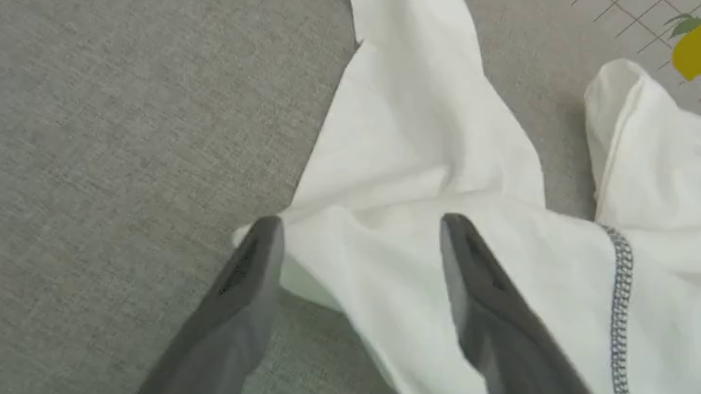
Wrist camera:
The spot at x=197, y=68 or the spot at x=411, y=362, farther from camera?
the spot at x=197, y=68
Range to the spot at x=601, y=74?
~241 mm
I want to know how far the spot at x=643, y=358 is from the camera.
~172 mm
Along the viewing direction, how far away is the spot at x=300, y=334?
~153 mm
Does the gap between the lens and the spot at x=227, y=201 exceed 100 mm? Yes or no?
yes
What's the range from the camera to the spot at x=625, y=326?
~170 mm
